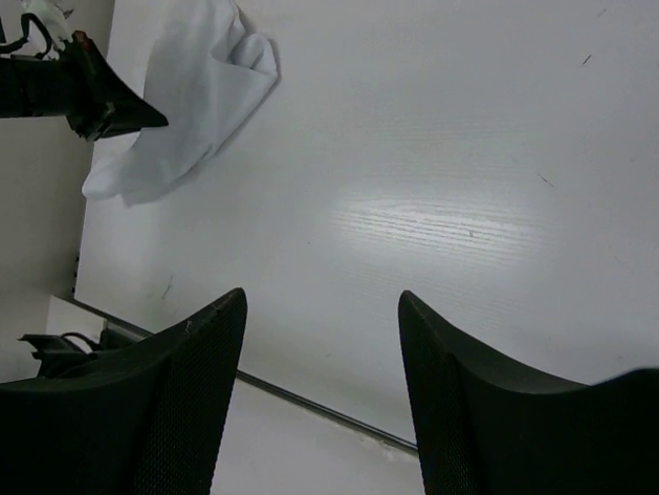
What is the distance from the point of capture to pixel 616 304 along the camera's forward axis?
0.291 meters

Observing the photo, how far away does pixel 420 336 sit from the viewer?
0.356 feet

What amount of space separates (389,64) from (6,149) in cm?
66.0

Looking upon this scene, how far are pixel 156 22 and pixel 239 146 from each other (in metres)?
0.307

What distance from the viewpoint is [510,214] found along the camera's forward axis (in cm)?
33.6

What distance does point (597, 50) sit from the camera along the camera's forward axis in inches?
12.11

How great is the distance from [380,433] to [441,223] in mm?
205

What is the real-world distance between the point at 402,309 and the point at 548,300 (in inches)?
9.13

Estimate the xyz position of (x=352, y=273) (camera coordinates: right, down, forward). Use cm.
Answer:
(2.3, 2.6, 41.7)

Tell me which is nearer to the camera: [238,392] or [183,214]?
[238,392]

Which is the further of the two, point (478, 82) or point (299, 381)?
point (299, 381)

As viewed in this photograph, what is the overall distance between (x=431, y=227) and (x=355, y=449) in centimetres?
22.5

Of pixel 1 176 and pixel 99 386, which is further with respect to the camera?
pixel 1 176

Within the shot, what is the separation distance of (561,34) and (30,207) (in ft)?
2.702

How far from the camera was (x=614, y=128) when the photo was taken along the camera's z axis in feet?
0.978

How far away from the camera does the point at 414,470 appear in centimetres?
36.2

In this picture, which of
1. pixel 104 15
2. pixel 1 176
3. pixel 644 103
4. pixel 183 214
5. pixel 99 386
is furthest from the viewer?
pixel 104 15

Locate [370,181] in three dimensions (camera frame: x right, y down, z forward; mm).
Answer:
(41, -66, 412)

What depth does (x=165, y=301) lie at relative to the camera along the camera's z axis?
589 mm

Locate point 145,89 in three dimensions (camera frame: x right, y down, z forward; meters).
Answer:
(-0.265, -0.227, 0.590)

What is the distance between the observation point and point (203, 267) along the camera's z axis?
54.6cm

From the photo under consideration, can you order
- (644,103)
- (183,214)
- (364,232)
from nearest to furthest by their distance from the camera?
(644,103)
(364,232)
(183,214)

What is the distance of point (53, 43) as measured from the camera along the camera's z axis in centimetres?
43.3
